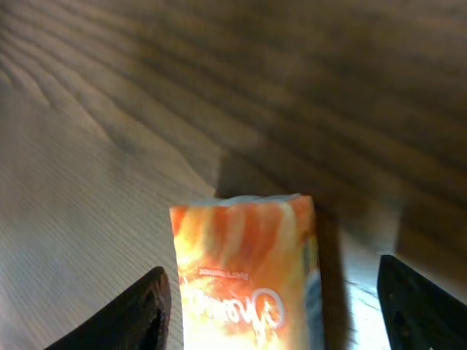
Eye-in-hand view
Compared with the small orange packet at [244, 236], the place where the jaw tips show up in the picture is lower.
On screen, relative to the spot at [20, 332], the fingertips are higher.
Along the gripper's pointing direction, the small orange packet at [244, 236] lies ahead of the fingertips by 0.011 meters.
